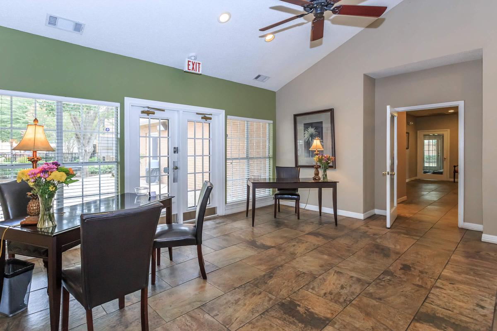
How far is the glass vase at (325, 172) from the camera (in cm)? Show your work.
Edges: (324, 165), (324, 180)
Physical size ~ 27.0 cm
Size in pixels = 180 - 165 = 15 px
Focal length ~ 270 px
Distance from the camera = focal length * physical size / size in pixels = 270 * 27.0 / 15 = 486.0 cm
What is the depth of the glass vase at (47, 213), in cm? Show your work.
Edges: (44, 195), (47, 228)
Physical size ~ 24.3 cm
Size in pixels = sqrt((47 - 44)**2 + (228 - 195)**2) = 33 px
Distance from the camera = focal length * physical size / size in pixels = 270 * 24.3 / 33 = 198.8 cm
